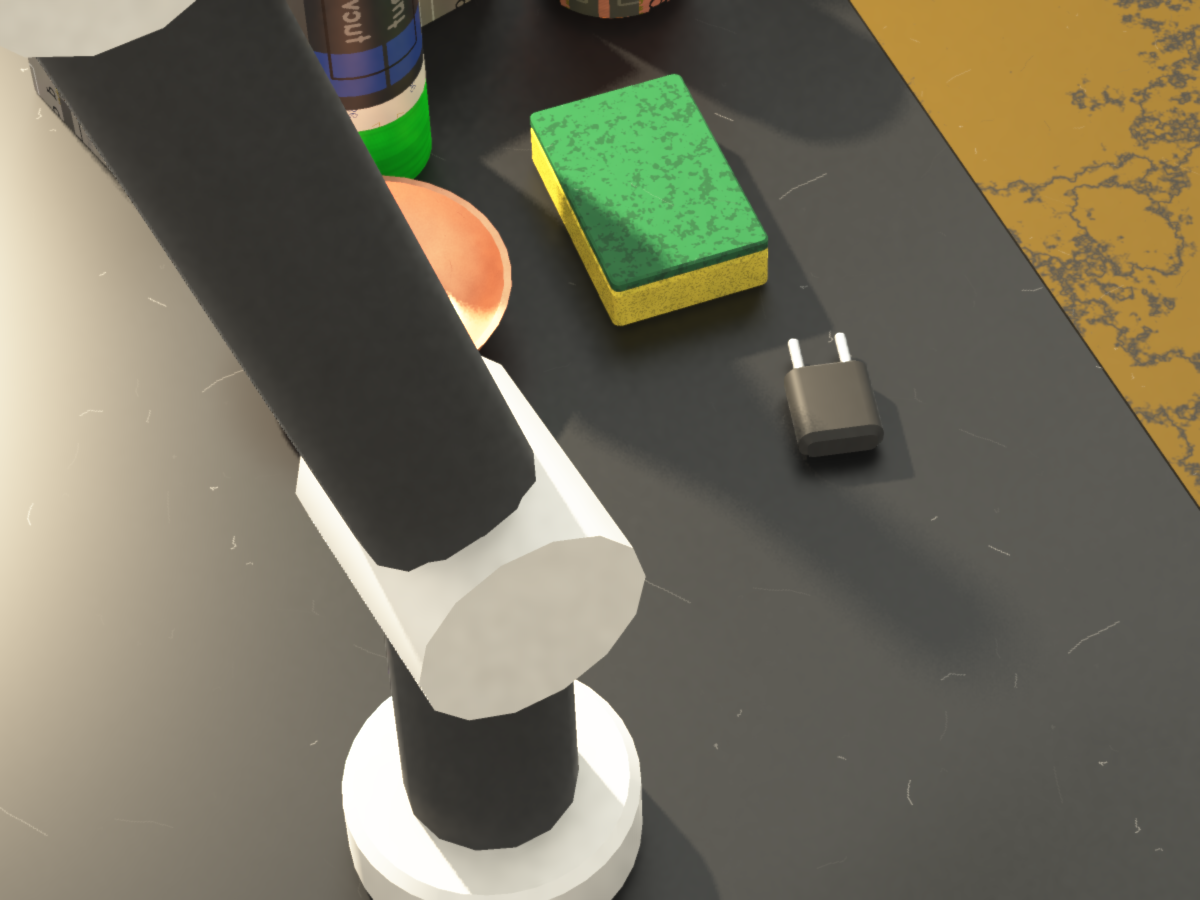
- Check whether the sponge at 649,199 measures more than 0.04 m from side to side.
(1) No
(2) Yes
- 2
